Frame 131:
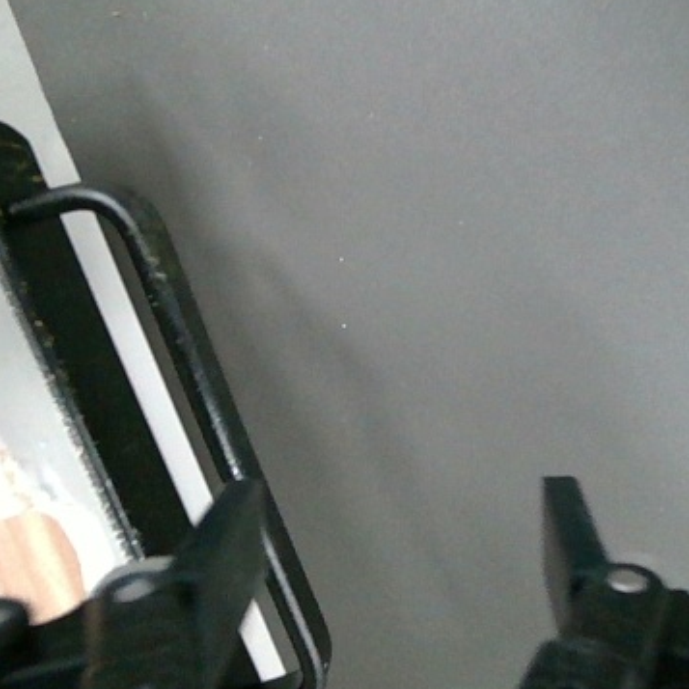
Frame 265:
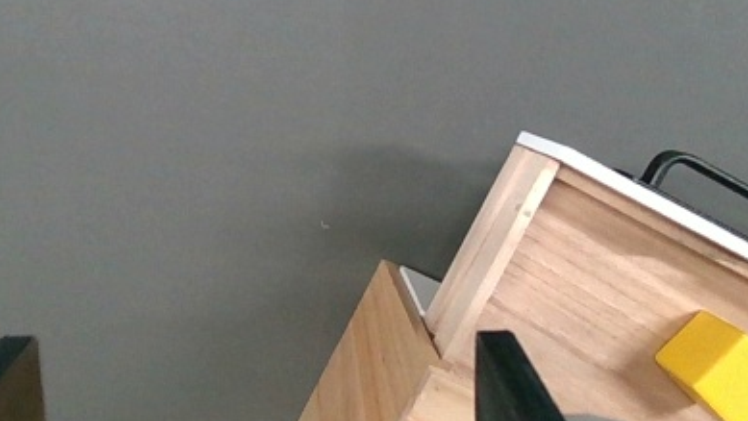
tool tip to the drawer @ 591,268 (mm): 401
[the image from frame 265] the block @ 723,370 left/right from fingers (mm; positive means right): 277
